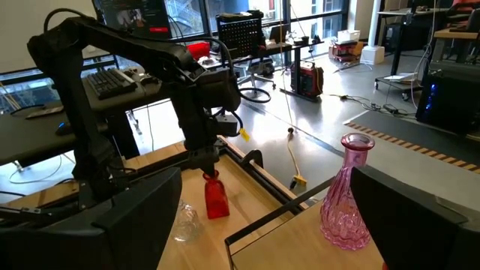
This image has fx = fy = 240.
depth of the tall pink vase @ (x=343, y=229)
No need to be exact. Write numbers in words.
Thirty centimetres
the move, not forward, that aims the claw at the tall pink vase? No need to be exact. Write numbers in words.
Eleven centimetres right, sixteen centimetres down
